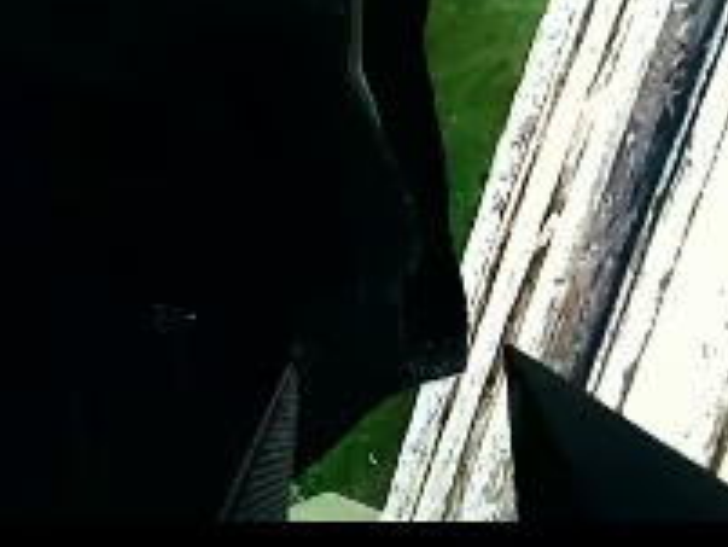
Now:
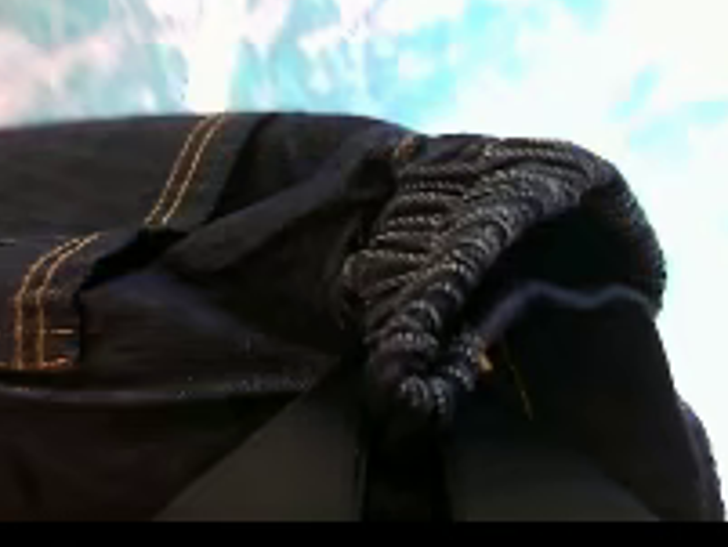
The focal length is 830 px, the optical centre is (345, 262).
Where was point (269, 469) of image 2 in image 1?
on the gripper
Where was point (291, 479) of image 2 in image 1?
on the gripper
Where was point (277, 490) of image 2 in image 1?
on the gripper
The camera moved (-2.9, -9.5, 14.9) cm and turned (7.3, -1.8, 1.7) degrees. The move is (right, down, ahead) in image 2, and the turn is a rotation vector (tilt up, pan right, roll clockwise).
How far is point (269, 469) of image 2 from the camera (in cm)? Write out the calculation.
Match in image 1: it moves with the camera, so can't triangulate
Depth by eye ~ 11.5 cm
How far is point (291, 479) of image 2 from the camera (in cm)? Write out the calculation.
Match in image 1: it moves with the camera, so can't triangulate
Depth by eye ~ 11.2 cm
